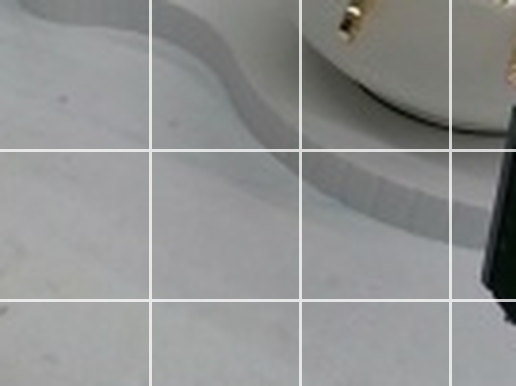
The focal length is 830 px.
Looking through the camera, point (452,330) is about 20.8 cm away.
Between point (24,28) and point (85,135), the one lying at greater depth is point (24,28).
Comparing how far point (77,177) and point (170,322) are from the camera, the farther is point (77,177).
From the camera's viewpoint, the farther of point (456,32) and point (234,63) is point (234,63).
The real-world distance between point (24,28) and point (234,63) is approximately 8.1 cm.
